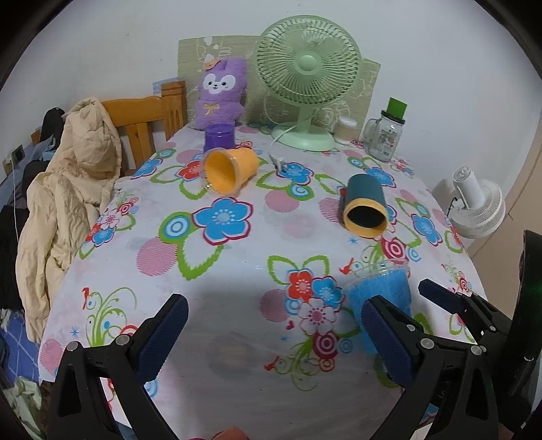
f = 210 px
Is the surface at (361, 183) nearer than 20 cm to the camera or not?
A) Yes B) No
B) No
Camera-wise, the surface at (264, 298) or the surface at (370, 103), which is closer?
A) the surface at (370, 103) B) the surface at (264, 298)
B) the surface at (264, 298)
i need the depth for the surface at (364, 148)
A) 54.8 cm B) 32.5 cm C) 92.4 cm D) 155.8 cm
A) 54.8 cm
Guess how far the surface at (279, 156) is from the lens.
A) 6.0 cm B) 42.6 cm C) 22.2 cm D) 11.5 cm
B) 42.6 cm
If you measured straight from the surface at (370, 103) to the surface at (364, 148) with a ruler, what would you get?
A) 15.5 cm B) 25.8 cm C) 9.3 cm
A) 15.5 cm
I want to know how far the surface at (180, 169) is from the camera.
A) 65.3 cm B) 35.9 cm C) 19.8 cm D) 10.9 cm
B) 35.9 cm
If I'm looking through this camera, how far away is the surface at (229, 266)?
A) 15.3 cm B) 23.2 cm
B) 23.2 cm
